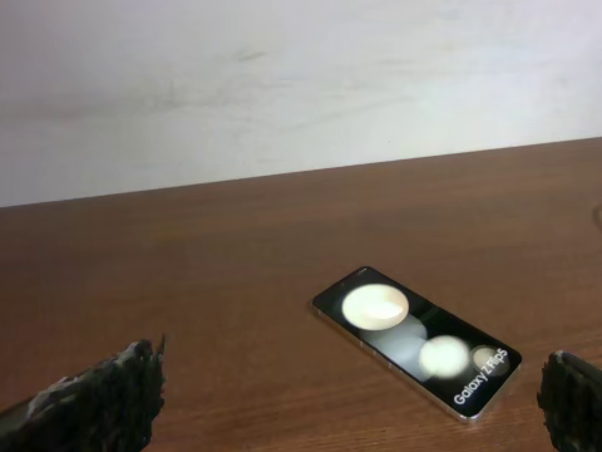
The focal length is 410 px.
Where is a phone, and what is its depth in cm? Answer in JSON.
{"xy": [457, 363], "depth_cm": 29.4}
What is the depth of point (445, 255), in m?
0.418
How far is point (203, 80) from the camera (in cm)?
54.3
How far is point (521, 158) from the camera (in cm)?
61.3
